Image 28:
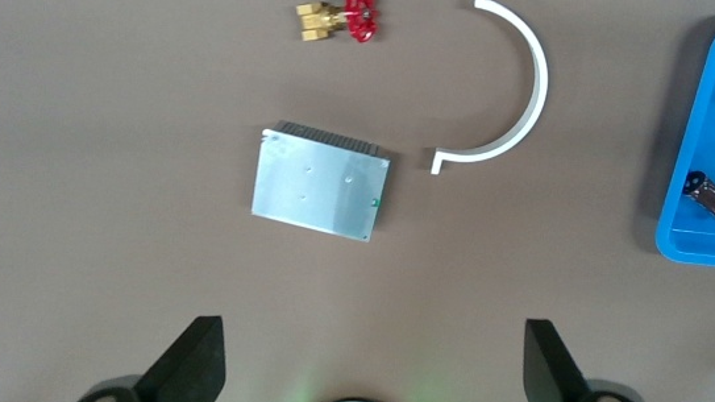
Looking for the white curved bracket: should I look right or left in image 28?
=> right
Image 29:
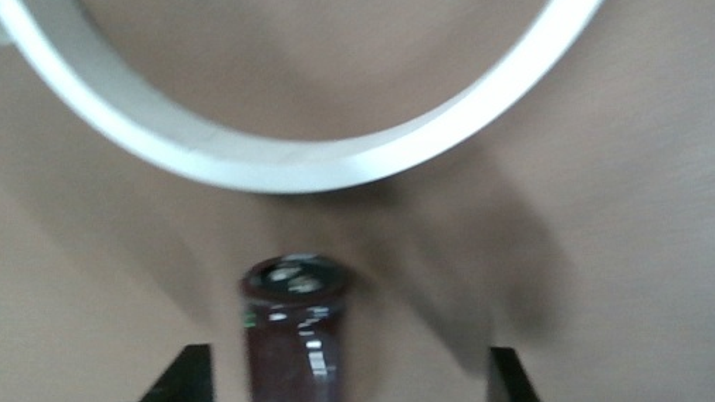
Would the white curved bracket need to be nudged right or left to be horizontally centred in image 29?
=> right
